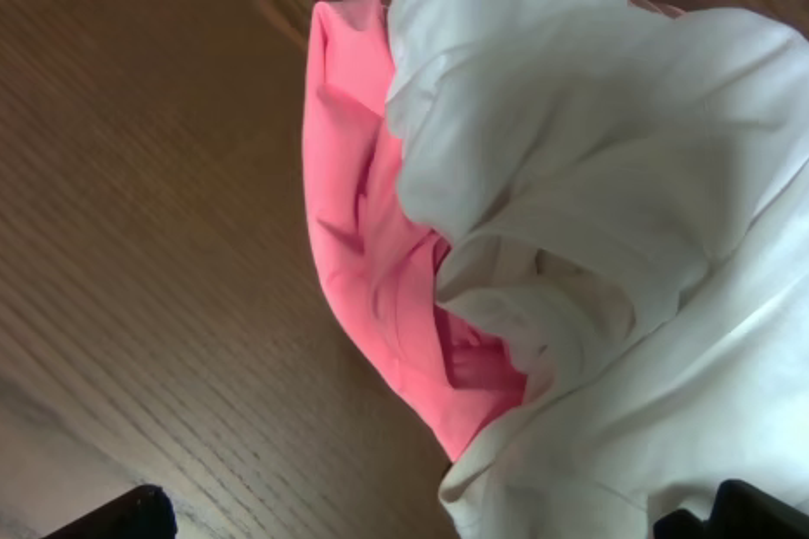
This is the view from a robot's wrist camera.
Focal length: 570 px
which direction should the robot hand go, and how much, to face the white fabric at (690,262) straight on
Options: left: 0.091 metres, then up: 0.002 metres | right: 0.091 metres, then up: 0.002 metres

right: 0.091 metres, then up: 0.002 metres

